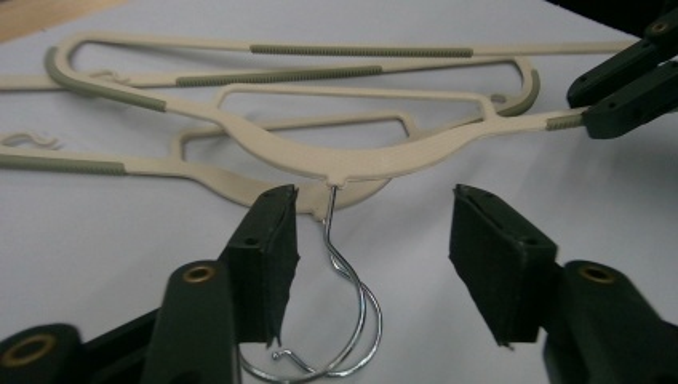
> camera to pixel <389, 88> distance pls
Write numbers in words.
twenty-six centimetres
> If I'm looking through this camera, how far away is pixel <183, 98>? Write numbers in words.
twenty-three centimetres
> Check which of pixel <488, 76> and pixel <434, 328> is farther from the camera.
pixel <488, 76>
